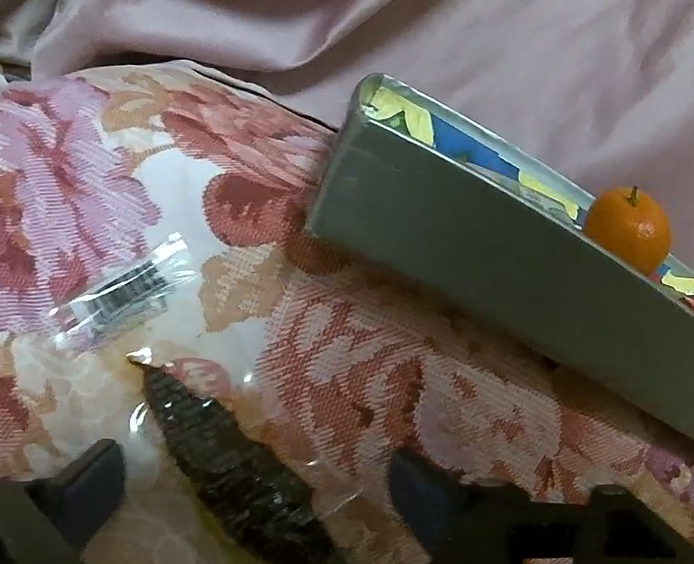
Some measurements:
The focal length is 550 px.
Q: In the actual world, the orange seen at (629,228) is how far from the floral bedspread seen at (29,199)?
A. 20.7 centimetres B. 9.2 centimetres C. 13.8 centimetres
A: A
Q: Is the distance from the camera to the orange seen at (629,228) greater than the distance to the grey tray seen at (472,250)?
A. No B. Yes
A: B
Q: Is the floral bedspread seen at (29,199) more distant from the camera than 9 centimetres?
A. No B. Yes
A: B
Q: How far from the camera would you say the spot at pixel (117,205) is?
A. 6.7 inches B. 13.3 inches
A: A
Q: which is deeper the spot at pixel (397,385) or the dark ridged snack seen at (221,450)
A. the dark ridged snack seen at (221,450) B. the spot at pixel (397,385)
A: B
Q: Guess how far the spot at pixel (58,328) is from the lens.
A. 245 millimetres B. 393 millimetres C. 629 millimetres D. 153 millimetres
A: D
